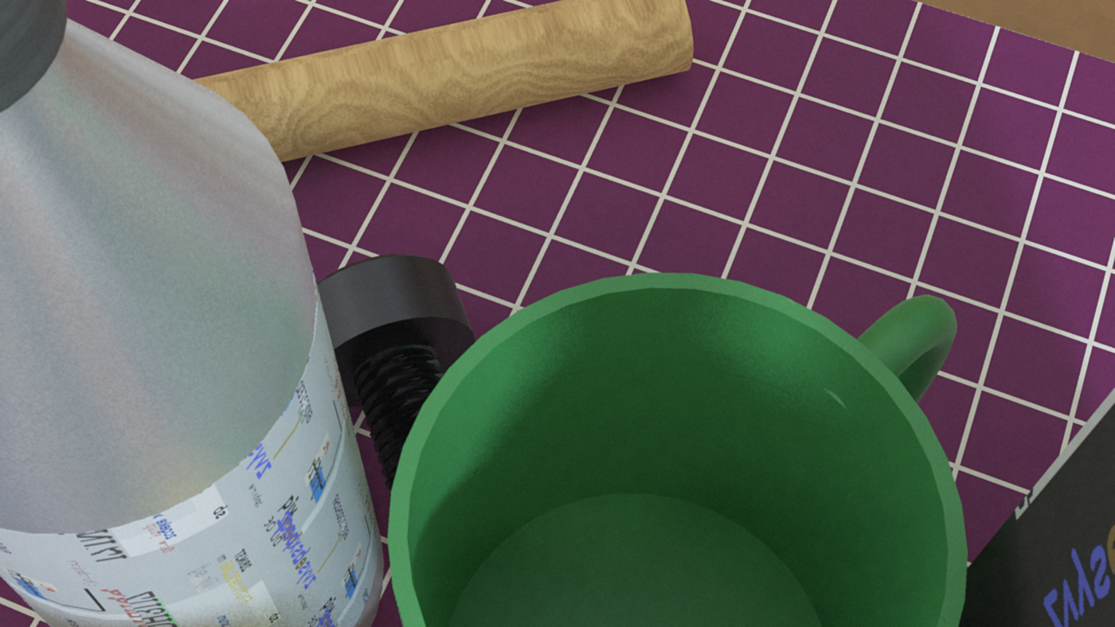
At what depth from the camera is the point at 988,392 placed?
1.142ft

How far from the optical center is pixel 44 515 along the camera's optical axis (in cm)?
19.6

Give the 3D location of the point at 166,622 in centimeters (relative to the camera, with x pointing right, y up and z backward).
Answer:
(-6.5, -5.1, -24.1)

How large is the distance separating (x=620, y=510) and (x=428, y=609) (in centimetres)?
6.7

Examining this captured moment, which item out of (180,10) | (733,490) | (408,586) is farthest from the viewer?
(180,10)

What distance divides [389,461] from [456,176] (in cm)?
9.3

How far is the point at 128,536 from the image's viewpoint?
0.21 meters

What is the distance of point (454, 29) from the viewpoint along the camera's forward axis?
367 millimetres

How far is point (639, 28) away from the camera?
1.210 feet

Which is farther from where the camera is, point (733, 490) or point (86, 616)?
point (733, 490)

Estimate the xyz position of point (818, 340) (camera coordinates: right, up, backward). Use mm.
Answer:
(44, -5, -246)

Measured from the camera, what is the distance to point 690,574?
0.32 meters

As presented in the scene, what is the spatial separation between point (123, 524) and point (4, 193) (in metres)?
0.06

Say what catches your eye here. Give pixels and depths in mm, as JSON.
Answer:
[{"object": "mug", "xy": [682, 468], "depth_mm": 314}]

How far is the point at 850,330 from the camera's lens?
0.35 metres

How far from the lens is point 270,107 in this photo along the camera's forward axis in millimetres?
355

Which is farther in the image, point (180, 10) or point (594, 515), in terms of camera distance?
point (180, 10)

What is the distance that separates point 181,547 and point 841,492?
0.408ft
